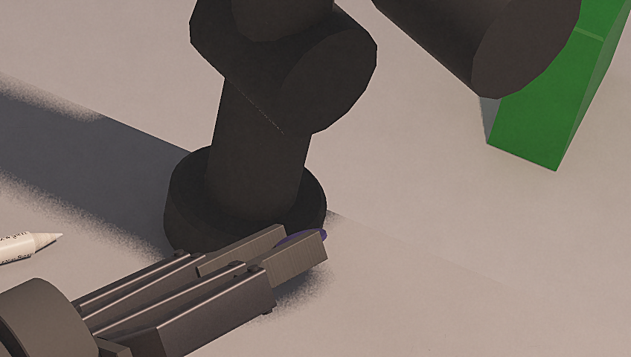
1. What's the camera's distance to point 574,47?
It's 2.503 m away.
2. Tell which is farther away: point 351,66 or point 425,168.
The farther one is point 425,168.
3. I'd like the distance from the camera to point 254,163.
Depth: 0.992 m.
